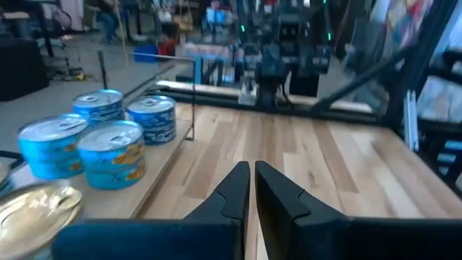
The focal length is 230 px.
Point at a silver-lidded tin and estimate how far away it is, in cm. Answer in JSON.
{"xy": [111, 143], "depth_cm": 30.2}
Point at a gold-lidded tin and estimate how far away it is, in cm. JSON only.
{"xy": [40, 208], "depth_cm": 20.6}
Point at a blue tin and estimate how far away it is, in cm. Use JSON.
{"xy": [98, 105], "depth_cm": 40.6}
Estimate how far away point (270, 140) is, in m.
0.562
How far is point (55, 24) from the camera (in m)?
3.374
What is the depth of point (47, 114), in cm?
230.1
